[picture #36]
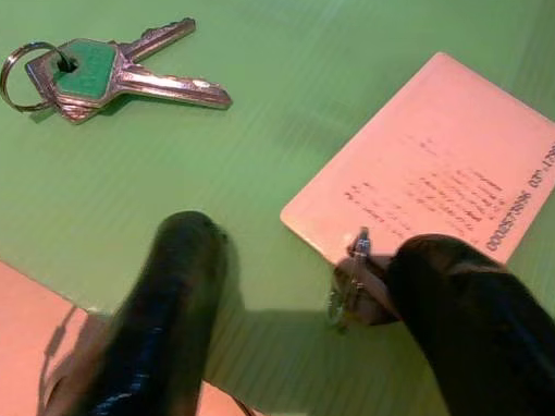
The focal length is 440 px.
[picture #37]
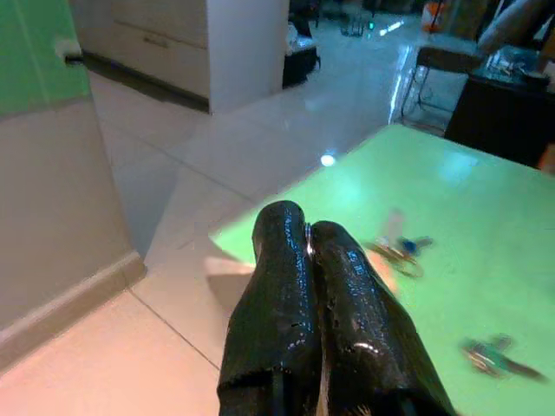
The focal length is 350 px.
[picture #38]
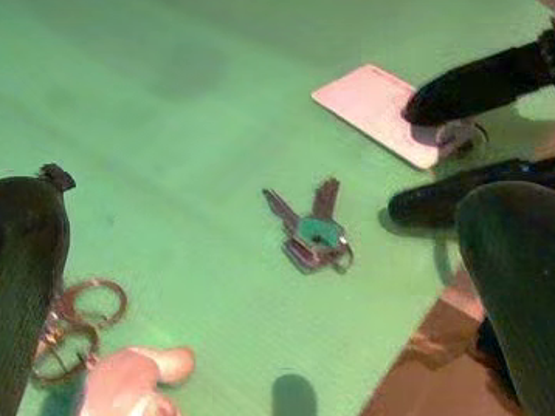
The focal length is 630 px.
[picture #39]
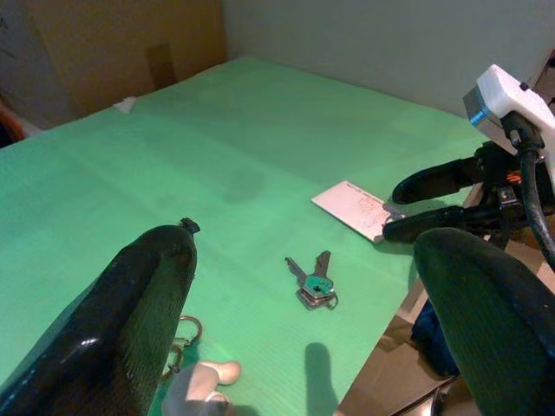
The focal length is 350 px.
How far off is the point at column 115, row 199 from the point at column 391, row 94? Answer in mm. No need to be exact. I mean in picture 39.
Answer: around 429 millimeters
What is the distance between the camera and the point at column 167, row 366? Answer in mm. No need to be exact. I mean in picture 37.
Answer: around 826 millimeters
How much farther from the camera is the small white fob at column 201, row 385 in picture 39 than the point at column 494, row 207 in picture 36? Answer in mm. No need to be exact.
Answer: 86 millimeters
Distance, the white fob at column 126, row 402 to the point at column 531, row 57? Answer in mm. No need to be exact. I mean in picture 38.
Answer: around 235 millimeters
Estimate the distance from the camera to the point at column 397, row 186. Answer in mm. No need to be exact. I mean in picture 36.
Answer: around 122 millimeters
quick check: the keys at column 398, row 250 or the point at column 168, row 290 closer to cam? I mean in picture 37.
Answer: the keys at column 398, row 250
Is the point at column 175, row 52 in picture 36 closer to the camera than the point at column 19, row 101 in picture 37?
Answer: yes
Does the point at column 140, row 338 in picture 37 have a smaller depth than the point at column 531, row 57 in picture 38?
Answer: no
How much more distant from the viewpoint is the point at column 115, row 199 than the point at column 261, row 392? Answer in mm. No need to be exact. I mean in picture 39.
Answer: around 137 millimeters
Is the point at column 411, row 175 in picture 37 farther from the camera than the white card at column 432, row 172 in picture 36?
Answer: yes
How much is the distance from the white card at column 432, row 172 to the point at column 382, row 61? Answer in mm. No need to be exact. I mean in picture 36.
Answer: around 45 millimeters
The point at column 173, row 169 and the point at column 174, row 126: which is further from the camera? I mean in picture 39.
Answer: the point at column 174, row 126
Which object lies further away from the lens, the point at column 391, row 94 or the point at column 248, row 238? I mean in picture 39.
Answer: the point at column 391, row 94
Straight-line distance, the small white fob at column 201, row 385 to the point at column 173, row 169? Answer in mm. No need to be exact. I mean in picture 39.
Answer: around 249 millimeters
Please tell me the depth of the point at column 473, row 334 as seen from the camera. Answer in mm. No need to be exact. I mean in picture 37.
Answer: around 301 millimeters
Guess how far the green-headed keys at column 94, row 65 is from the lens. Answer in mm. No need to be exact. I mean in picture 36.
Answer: around 131 millimeters
